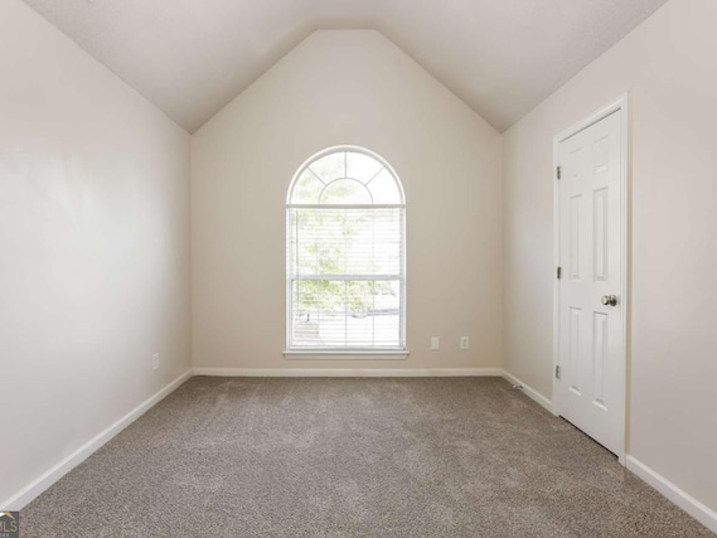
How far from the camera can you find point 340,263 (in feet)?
13.7

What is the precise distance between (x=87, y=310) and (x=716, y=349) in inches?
126

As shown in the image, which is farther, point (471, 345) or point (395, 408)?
point (471, 345)

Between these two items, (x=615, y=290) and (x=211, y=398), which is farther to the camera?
(x=211, y=398)

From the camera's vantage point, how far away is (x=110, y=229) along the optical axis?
2613mm

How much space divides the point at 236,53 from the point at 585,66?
2.66m

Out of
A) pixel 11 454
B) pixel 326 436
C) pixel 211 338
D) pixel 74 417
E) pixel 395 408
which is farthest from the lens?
pixel 211 338

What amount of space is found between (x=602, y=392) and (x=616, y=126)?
63.2 inches

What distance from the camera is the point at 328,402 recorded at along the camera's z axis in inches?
131

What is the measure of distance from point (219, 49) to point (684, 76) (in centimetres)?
302

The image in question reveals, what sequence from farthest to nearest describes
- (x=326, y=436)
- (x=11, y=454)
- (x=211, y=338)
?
1. (x=211, y=338)
2. (x=326, y=436)
3. (x=11, y=454)

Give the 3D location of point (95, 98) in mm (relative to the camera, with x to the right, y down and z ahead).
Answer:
(-1623, -1047, 2429)

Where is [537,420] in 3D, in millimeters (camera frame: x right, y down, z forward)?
(1300, 1103, 3014)

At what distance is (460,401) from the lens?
11.1 ft

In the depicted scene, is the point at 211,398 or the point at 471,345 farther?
the point at 471,345

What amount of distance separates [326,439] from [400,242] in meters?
2.18

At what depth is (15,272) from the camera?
1827 mm

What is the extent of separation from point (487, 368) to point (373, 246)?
169 cm

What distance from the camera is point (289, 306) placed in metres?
4.12

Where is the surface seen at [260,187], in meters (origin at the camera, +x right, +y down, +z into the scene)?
(-0.99, -0.82, 4.02)

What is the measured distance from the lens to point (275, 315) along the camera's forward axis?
405cm

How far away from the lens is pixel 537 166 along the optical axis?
3454 mm

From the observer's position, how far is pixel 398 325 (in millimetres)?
4217
